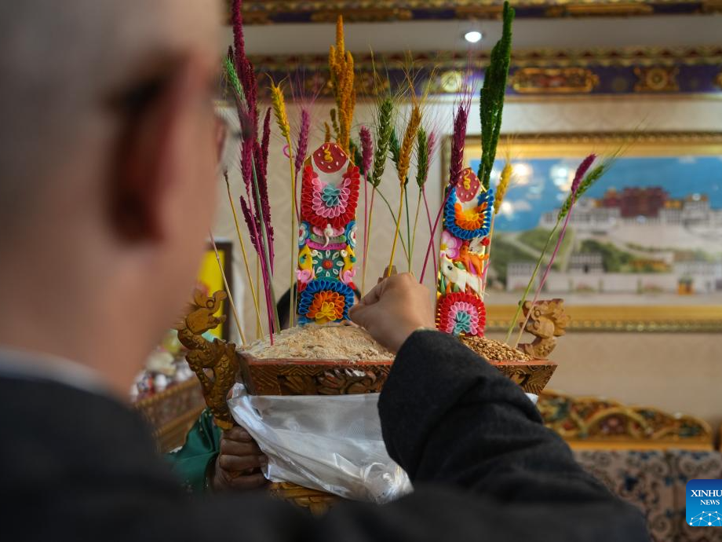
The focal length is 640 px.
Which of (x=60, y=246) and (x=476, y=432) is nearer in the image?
(x=60, y=246)

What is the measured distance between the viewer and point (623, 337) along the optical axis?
3363 mm

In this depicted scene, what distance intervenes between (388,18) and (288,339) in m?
2.51

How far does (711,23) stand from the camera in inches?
120

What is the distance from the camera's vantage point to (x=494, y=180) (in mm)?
3291

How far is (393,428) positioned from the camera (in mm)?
536

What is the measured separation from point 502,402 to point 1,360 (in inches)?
13.4

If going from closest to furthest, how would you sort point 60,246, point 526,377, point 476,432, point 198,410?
point 60,246, point 476,432, point 526,377, point 198,410

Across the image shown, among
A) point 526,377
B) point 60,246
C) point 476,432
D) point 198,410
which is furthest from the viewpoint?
point 198,410

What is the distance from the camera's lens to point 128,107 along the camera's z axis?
281mm

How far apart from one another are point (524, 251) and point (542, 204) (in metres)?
0.27

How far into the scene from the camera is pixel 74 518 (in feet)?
0.81

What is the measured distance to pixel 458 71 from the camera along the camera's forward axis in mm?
2839

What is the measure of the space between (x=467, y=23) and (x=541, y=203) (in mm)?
1028

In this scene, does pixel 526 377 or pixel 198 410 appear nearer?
pixel 526 377

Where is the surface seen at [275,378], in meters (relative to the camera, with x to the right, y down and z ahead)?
(-0.10, 0.13, 0.76)

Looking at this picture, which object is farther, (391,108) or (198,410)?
(198,410)

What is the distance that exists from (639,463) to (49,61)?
2896 millimetres

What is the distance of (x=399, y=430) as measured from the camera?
0.53 metres

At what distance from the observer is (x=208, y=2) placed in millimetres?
324

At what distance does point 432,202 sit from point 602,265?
95 cm

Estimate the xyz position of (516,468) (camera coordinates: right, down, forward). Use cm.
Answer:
(10, 13, 42)

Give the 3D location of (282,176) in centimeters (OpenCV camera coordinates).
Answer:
(-42, -51, 341)
